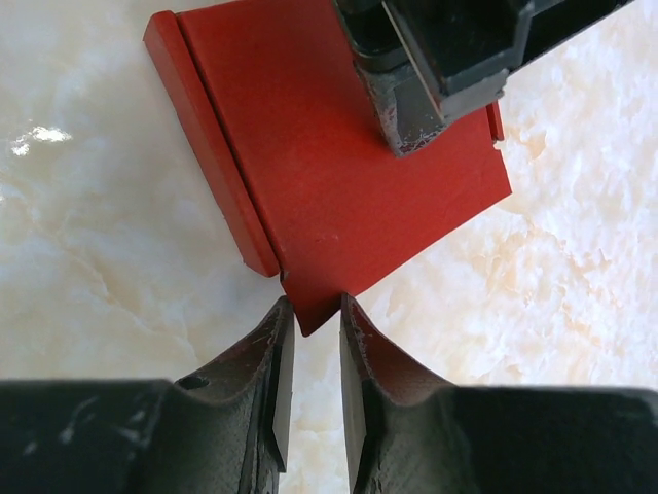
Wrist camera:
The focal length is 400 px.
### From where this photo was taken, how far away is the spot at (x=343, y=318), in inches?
The distance from the camera to the spot at (x=343, y=318) is 4.9 in.

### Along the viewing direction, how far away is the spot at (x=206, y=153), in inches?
The distance from the camera to the spot at (x=206, y=153) is 4.9 in.

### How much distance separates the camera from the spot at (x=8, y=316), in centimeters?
The estimated depth of the spot at (x=8, y=316) from the camera is 11.6 cm.

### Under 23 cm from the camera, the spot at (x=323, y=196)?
yes

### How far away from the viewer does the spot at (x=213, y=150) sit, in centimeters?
Relative to the camera, the spot at (x=213, y=150) sits at a depth of 11.8 cm.

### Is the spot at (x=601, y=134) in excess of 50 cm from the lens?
no

